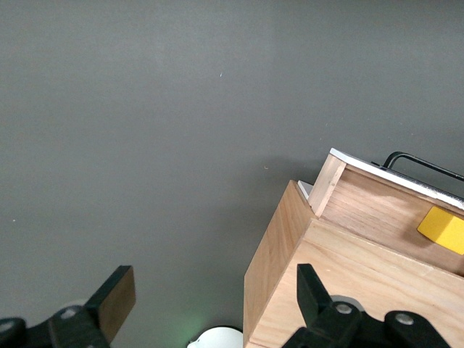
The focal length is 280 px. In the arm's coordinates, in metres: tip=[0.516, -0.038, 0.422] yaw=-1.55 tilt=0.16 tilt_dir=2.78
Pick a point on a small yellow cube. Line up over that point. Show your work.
Small yellow cube: pixel (440, 226)
Going straight down, the gripper lands at: (242, 157)
Offset right in the picture ≈ 0.305 m
Offset up in the picture ≈ -0.081 m
Picture right, in the arm's axes = (cos(yaw), sin(yaw)) = (cos(-1.55), sin(-1.55)) = (0.021, -1.000)
Picture up, in the arm's axes = (-sin(yaw), cos(yaw)) = (1.000, 0.021)
Move = offset right · picture right + offset up · picture up = 0.305 · (0.021, -1.000) + (-0.081) · (1.000, 0.021) = (-0.075, -0.307) m
New position = tip + move = (0.516, -0.038) + (-0.075, -0.307) = (0.441, -0.345) m
Length of the move = √((-0.075)² + (-0.307)²) = 0.316 m
Lined up already (within 0.02 m)? 0.316 ≥ 0.02, so no
